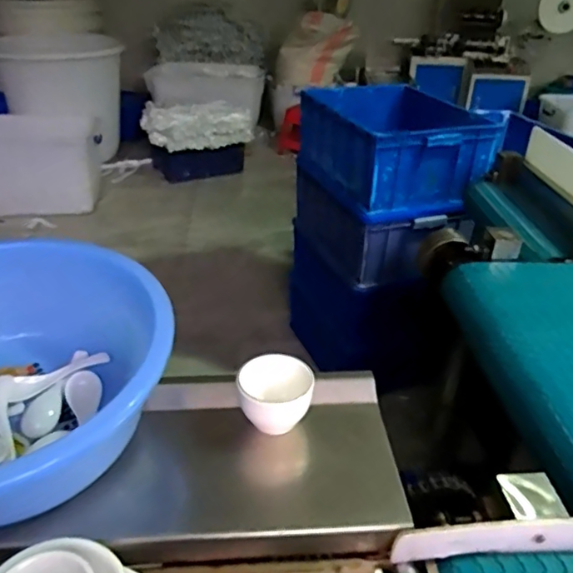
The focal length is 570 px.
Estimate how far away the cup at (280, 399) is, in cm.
59.0
